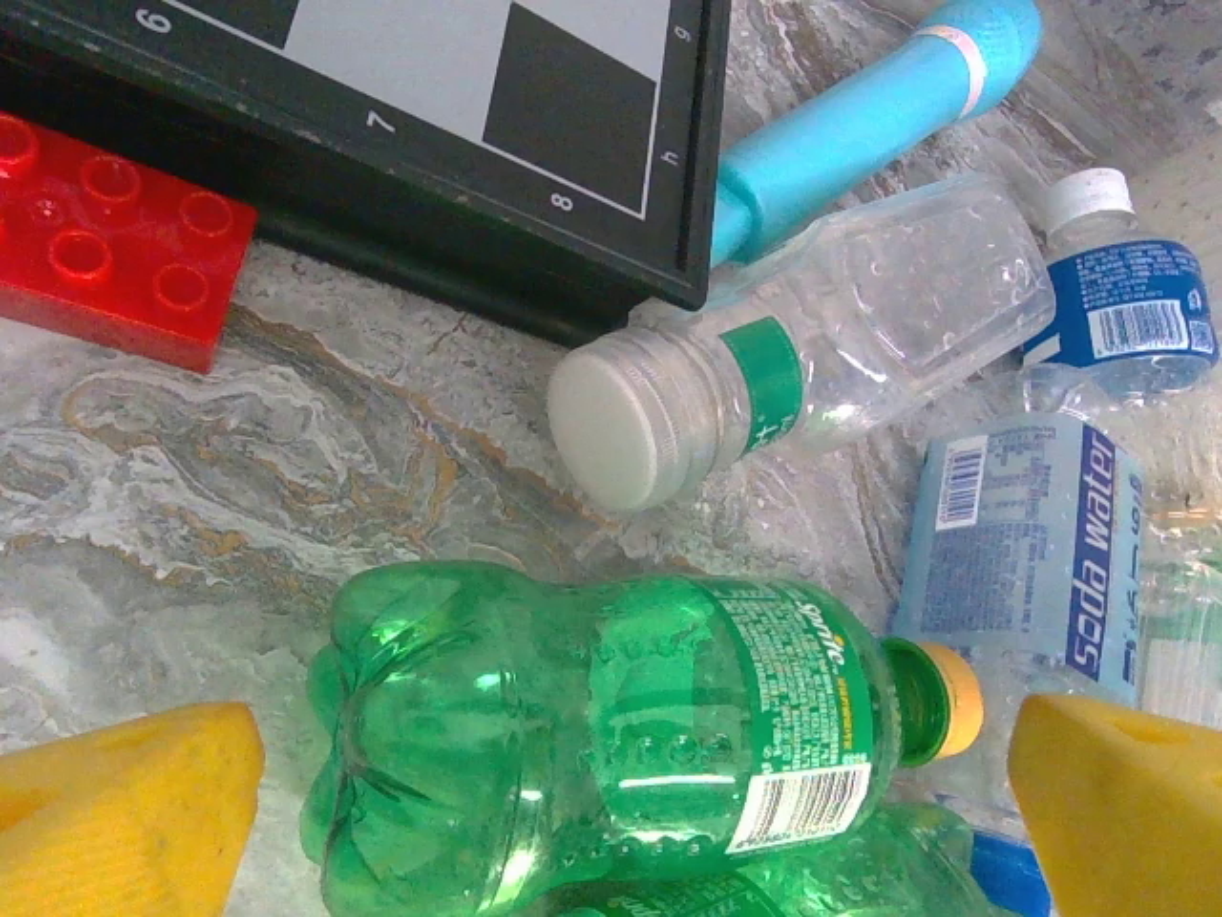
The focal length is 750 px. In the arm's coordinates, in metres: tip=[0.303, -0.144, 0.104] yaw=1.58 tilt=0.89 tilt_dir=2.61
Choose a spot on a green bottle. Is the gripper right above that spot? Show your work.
Green bottle: at (541, 736)
Going straight down, the gripper lands at: (520, 728)
Error right in the picture ≈ 0.004 m
Error up in the picture ≈ -0.002 m
Picture right, in the arm's axes = (cos(yaw), sin(yaw)) = (cos(1.58), sin(1.58)) = (-0.009, 1.000)
Picture up, in the arm's axes = (-sin(yaw), cos(yaw)) = (-1.000, -0.009)
Move = error right * picture right + error up * picture up = 0.004 * (-0.009, 1.000) + (-0.002) * (-1.000, -0.009) = (0.002, 0.004) m
New position = tip + move = (0.303, -0.144) + (0.002, 0.004) = (0.305, -0.140) m
Length of the move = sqrt(0.002^2 + 0.004^2) = 0.004 m
Lined up (within 0.02 m)? 0.004 < 0.02, so yes
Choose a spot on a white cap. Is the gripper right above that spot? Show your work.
White cap: at (1096, 190)
Going straight down, the gripper lands at: (520, 728)
Error right in the picture ≈ 0.245 m
Error up in the picture ≈ 0.195 m
Picture right, in the arm's axes = (cos(yaw), sin(yaw)) = (cos(1.58), sin(1.58)) = (-0.009, 1.000)
Picture up, in the arm's axes = (-sin(yaw), cos(yaw)) = (-1.000, -0.009)
Move = error right * picture right + error up * picture up = 0.245 * (-0.009, 1.000) + 0.195 * (-1.000, -0.009) = (-0.197, 0.243) m
New position = tip + move = (0.303, -0.144) + (-0.197, 0.243) = (0.106, 0.099) m
Length of the move = sqrt((-0.197)^2 + 0.243^2) = 0.313 m
Lined up (within 0.02 m)? 0.313 >= 0.02, so no
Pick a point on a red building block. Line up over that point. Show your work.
Red building block: at (121, 256)
Going straight down, the gripper lands at: (520, 728)
Error right in the picture ≈ -0.068 m
Error up in the picture ≈ 0.081 m
Picture right, in the arm's axes = (cos(yaw), sin(yaw)) = (cos(1.58), sin(1.58)) = (-0.009, 1.000)
Picture up, in the arm's axes = (-sin(yaw), cos(yaw)) = (-1.000, -0.009)
Move = error right * picture right + error up * picture up = -0.068 * (-0.009, 1.000) + 0.081 * (-1.000, -0.009) = (-0.080, -0.069) m
New position = tip + move = (0.303, -0.144) + (-0.080, -0.069) = (0.223, -0.213) m
Length of the move = sqrt((-0.080)^2 + (-0.069)^2) = 0.106 m
Lined up already (within 0.02 m)? 0.106 >= 0.02, so no
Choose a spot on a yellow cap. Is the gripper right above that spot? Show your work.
Yellow cap: at (961, 682)
Going straight down, the gripper lands at: (520, 728)
Error right in the picture ≈ 0.126 m
Error up in the picture ≈ 0.006 m
Picture right, in the arm's axes = (cos(yaw), sin(yaw)) = (cos(1.58), sin(1.58)) = (-0.009, 1.000)
Picture up, in the arm's axes = (-sin(yaw), cos(yaw)) = (-1.000, -0.009)
Move = error right * picture right + error up * picture up = 0.126 * (-0.009, 1.000) + 0.006 * (-1.000, -0.009) = (-0.007, 0.126) m
New position = tip + move = (0.303, -0.144) + (-0.007, 0.126) = (0.296, -0.018) m
Length of the move = sqrt((-0.007)^2 + 0.126^2) = 0.126 m
Lined up (within 0.02 m)? 0.126 >= 0.02, so no
